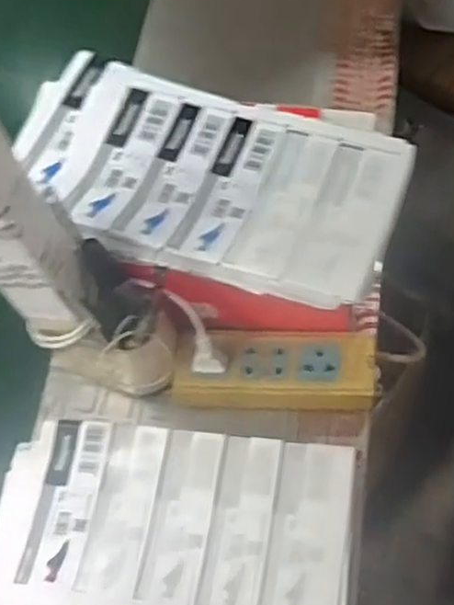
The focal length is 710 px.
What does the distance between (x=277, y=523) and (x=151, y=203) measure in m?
0.250

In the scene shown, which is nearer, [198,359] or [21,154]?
[198,359]

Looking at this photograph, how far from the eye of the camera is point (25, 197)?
1.455 ft

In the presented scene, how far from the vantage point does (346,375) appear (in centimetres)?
52.7

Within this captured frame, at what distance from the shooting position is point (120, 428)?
0.539 m

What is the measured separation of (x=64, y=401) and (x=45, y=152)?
19.5 cm

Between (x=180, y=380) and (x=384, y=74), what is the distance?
39.1cm

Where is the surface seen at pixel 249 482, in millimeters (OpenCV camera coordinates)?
(16, 132, 507)

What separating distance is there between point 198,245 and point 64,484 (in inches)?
7.91

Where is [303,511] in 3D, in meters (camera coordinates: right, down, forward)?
(0.054, 0.150, 0.490)

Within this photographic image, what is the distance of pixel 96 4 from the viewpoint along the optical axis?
3.067 feet

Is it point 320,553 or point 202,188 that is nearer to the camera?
point 320,553

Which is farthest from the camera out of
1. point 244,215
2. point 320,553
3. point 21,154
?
point 21,154

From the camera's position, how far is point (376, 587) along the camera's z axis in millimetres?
1123

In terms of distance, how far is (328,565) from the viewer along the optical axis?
468 mm

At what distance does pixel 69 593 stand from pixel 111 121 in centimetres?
35.3

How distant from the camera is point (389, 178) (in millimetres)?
519

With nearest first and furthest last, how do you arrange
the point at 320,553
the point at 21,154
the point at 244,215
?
the point at 320,553, the point at 244,215, the point at 21,154

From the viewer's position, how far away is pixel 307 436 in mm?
544

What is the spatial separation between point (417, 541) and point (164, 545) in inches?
31.77

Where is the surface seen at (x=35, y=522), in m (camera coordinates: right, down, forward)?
(-0.139, 0.160, 0.516)

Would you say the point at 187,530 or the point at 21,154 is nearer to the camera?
the point at 187,530

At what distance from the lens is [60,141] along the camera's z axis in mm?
589
